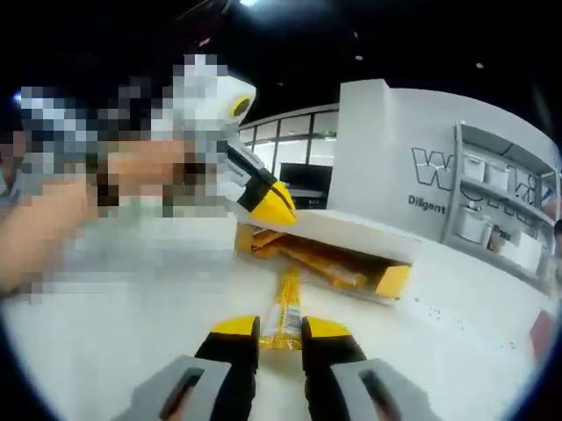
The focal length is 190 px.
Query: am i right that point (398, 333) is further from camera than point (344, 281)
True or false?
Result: false
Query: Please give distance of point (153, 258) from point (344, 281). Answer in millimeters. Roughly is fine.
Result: 253 millimetres
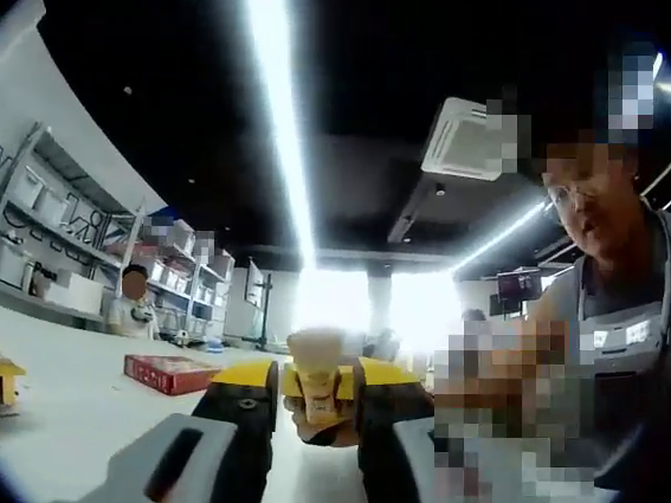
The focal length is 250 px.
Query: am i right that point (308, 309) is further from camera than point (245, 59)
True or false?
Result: true
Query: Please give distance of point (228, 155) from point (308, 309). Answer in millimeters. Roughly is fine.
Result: 3595 millimetres
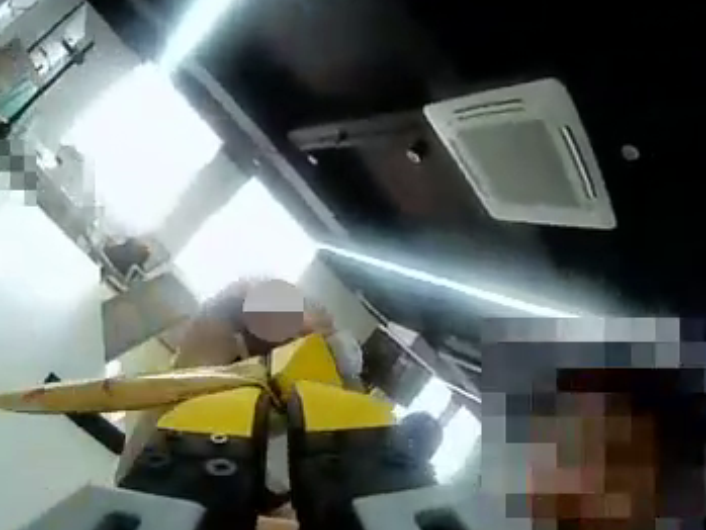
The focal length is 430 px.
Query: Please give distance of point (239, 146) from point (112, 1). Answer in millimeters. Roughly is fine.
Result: 2443 millimetres
